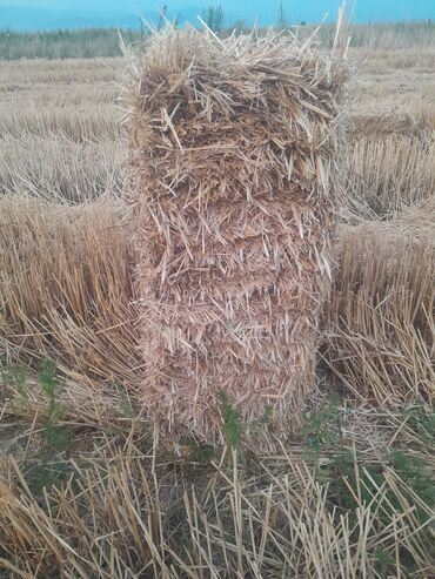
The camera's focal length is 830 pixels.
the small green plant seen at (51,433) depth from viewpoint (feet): 5.3
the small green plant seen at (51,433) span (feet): 0.8
